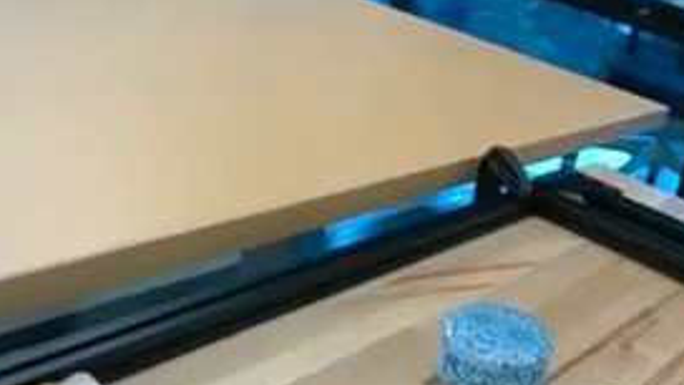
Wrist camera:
**Question:** Locate the blue-patterned round cap with one point. If something is missing from the image, reply NOT_FOUND.
**Answer:** (496, 358)

